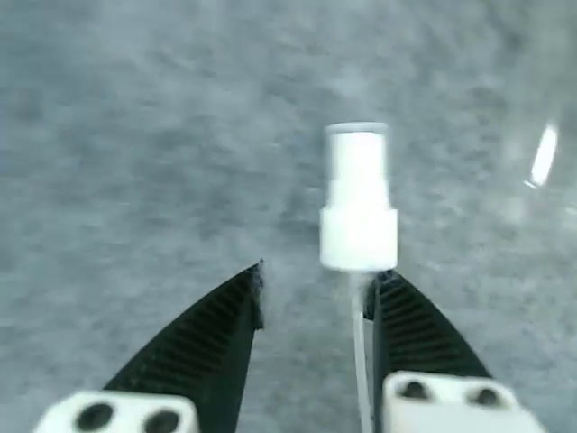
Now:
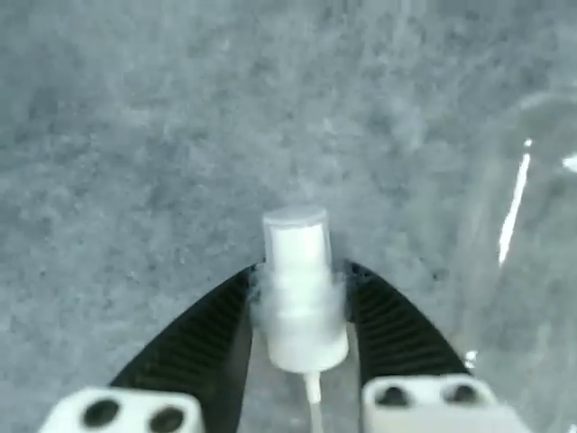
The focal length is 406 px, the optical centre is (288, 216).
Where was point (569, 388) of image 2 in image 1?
out of view
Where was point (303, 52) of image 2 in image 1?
out of view
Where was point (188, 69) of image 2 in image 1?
out of view
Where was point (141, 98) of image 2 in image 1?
out of view
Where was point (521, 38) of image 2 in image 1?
out of view
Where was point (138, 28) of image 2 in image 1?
out of view
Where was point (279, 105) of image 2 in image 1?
out of view
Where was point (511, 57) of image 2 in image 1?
out of view
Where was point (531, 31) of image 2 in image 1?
out of view
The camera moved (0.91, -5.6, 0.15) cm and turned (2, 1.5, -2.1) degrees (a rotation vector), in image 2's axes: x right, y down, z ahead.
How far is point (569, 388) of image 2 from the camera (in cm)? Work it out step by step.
In image 1: out of view, so can't triangulate
Depth by eye ~ 11.6 cm
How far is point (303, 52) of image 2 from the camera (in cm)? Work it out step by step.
In image 1: out of view, so can't triangulate
Depth by eye ~ 9.4 cm
